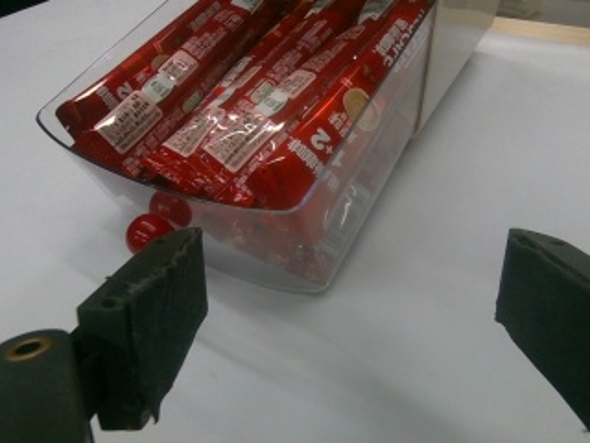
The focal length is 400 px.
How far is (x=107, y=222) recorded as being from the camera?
20.5 cm

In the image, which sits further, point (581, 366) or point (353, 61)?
point (353, 61)

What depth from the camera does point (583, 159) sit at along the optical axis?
0.205 m

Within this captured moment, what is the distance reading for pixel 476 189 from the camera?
0.196 metres

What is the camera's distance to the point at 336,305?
159 millimetres

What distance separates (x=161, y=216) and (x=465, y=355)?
12.0cm

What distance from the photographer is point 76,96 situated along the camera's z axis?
164 millimetres

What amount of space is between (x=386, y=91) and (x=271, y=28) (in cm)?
9.1

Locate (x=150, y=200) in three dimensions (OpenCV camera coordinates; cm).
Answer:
(-4.9, -0.7, 13.8)

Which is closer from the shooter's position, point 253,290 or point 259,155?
point 259,155

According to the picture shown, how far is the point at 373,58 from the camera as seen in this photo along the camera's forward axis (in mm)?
149

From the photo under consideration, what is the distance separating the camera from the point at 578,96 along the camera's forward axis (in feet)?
0.806

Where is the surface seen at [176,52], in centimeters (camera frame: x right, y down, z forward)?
(-5.3, -7.5, 18.0)

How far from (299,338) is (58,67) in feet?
1.056

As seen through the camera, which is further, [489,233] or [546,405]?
[489,233]

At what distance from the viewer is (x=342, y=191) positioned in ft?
0.458

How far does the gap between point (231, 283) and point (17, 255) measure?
10.7 centimetres

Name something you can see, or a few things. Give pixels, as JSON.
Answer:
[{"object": "clear smooth plastic drawer", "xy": [330, 250]}]
